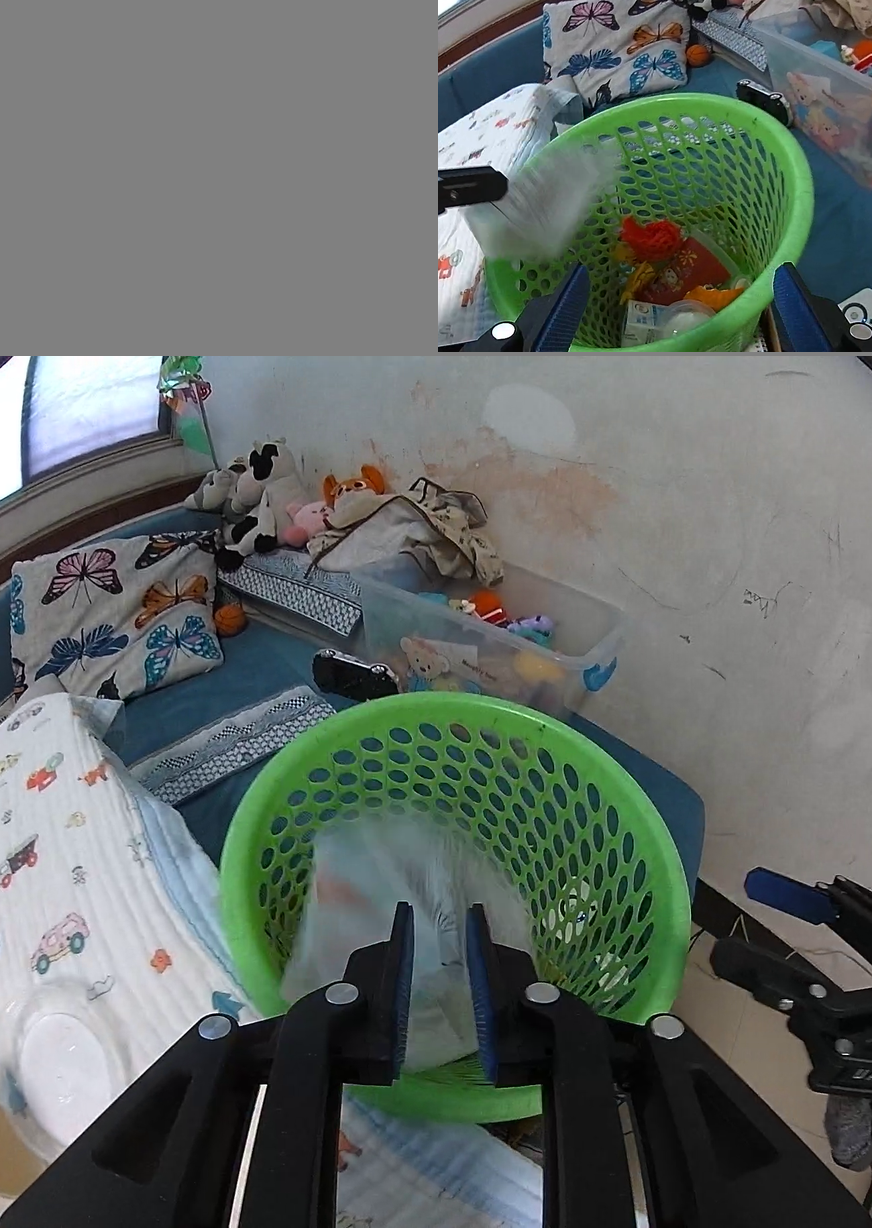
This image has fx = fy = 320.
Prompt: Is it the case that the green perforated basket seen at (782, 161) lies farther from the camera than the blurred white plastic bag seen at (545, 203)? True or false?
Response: true

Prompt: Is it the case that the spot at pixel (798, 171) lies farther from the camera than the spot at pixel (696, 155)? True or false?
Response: false

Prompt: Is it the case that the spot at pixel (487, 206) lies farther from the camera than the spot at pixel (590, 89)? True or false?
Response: false

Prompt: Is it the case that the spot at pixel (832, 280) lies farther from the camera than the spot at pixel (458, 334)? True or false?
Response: true

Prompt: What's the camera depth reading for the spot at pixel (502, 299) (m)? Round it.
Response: 0.20 meters

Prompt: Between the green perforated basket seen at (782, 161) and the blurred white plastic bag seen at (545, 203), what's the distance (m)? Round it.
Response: 0.18 meters

